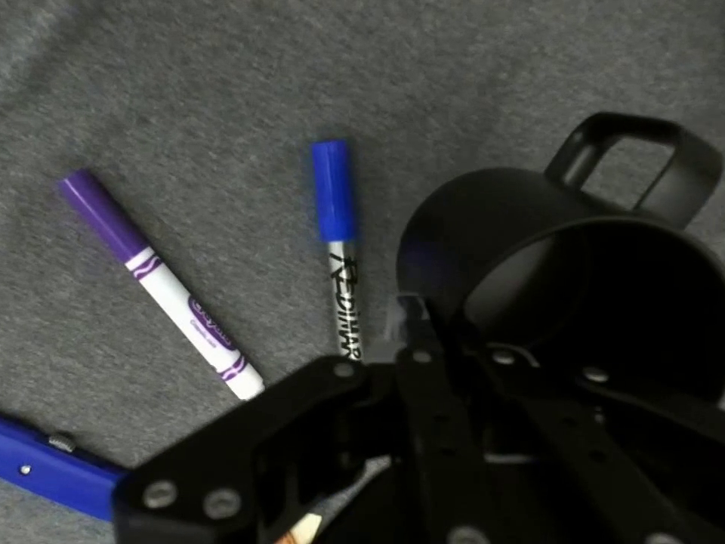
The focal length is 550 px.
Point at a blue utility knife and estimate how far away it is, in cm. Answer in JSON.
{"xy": [37, 459], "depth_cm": 28.3}
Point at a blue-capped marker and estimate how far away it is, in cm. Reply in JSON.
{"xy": [329, 152], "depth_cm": 24.5}
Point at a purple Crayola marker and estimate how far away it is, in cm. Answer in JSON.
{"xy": [91, 201], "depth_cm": 25.0}
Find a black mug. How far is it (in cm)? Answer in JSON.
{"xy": [571, 276], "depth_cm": 21.8}
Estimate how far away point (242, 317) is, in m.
0.28
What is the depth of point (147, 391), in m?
0.29
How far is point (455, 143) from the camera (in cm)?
26.3
